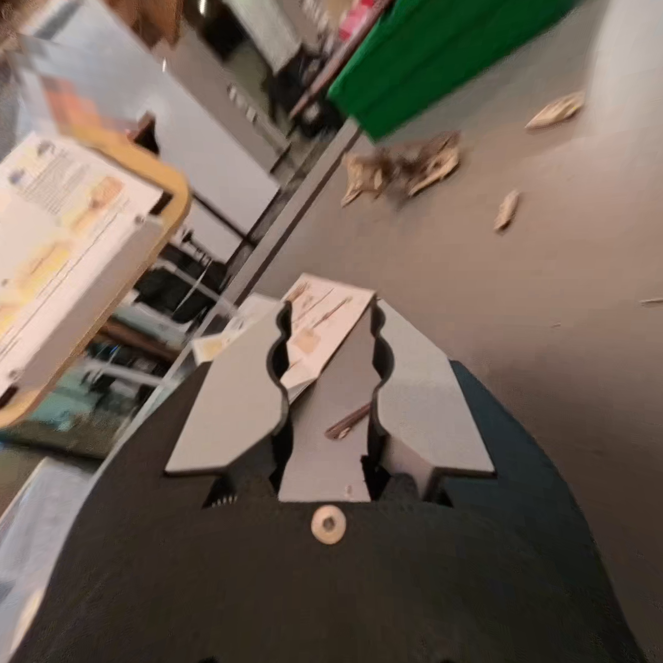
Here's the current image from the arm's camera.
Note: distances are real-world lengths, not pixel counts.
* **Distance (pixel x=163, y=114, pixel x=499, y=310):** 509.5 cm
* **pixel x=38, y=211 vs pixel x=163, y=114 nearer camera:** pixel x=38, y=211
* **closest between pixel x=183, y=440 and pixel x=118, y=276:** pixel x=183, y=440
* **depth to pixel x=272, y=189:** 466.9 cm
* **pixel x=195, y=140 depth from viewpoint:** 393.2 cm
